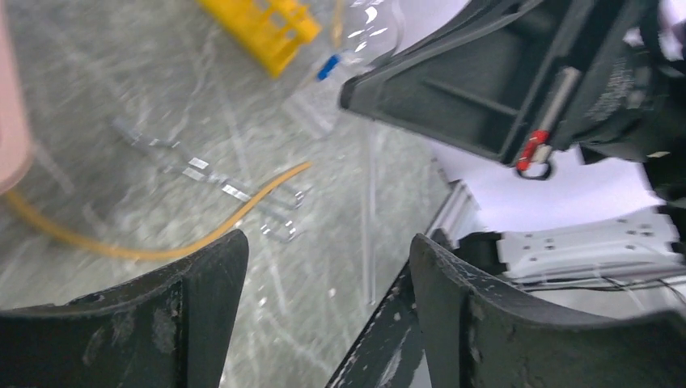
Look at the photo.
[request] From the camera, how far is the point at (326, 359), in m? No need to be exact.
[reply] Somewhere near 0.44 m.
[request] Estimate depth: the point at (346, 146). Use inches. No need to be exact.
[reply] I'd estimate 23 in.
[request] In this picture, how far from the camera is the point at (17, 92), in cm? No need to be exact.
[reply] I'd say 19 cm.
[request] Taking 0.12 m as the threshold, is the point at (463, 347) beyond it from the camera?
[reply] no
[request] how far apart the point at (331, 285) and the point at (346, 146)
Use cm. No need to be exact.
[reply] roughly 23 cm
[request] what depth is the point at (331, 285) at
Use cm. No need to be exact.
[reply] 48 cm, roughly.
